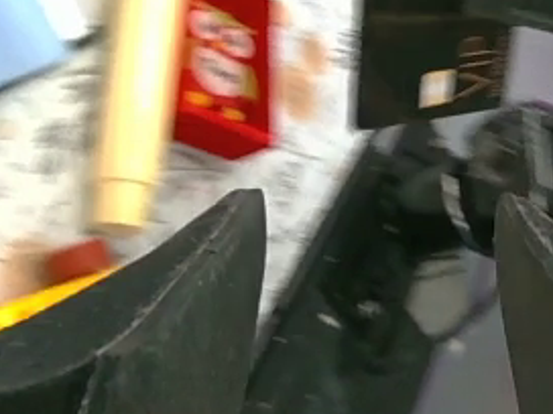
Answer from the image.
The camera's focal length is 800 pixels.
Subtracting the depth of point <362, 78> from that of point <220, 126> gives 19.6 centimetres.
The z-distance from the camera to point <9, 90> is 37.3 centimetres.
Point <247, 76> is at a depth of 45.6 centimetres.
